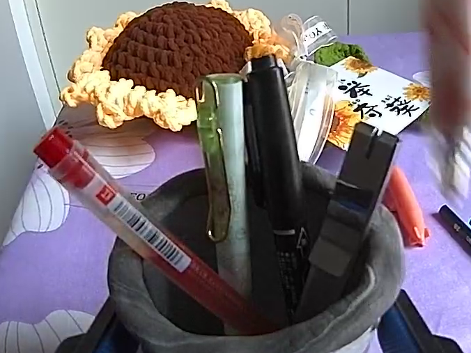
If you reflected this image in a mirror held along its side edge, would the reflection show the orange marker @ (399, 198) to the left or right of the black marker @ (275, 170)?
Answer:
left
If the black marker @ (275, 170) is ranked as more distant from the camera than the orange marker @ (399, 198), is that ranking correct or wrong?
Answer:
wrong
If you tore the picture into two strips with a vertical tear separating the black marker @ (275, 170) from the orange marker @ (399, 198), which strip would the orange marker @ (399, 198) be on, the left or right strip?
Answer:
right
